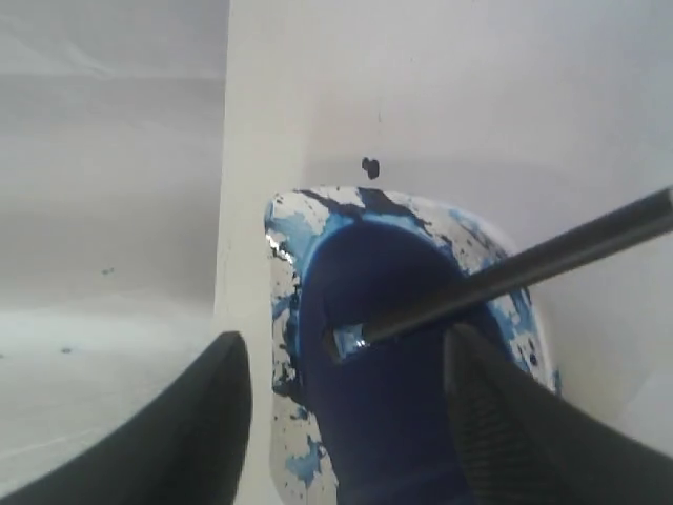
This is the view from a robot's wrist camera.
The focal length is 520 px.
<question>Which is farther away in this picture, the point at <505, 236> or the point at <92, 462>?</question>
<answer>The point at <505, 236>.</answer>
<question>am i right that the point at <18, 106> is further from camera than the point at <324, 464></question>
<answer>Yep.</answer>
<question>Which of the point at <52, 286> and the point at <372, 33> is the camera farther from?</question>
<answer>The point at <52, 286>.</answer>
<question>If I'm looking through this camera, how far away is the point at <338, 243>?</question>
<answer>Roughly 30.4 centimeters.</answer>
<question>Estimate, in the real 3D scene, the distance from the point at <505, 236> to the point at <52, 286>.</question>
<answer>Roughly 51.8 centimeters.</answer>
